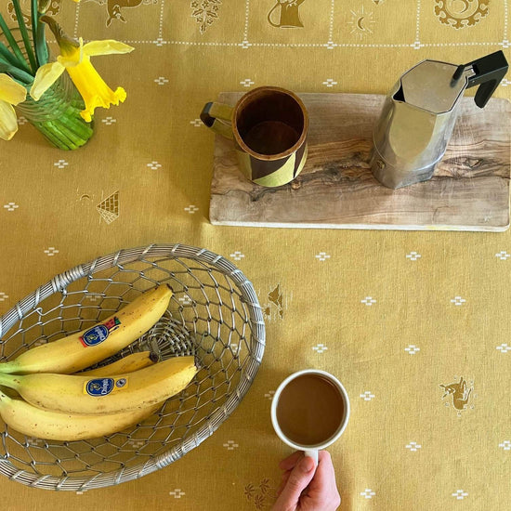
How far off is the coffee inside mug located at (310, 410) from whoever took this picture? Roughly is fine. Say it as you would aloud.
thirty-eight inches

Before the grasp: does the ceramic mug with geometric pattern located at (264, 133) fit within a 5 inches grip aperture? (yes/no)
yes

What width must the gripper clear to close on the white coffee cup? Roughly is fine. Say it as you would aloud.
three inches

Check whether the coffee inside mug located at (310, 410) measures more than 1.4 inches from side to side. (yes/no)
yes

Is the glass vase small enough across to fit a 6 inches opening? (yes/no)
yes

